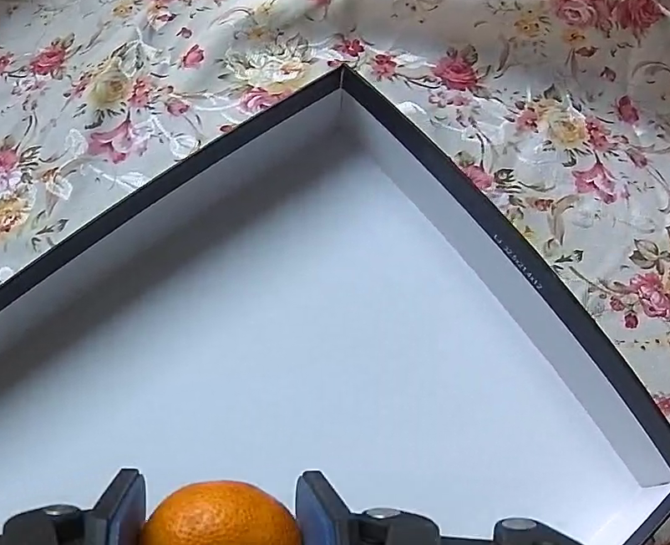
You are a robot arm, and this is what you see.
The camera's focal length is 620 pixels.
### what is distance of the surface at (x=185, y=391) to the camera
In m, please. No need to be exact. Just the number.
0.24

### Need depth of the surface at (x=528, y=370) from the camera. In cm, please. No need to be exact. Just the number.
25

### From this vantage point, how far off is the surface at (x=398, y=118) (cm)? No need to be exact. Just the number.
25

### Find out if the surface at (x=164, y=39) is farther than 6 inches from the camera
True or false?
True.

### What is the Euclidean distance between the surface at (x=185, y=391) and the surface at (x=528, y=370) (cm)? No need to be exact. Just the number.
14

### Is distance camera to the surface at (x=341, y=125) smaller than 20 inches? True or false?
True.

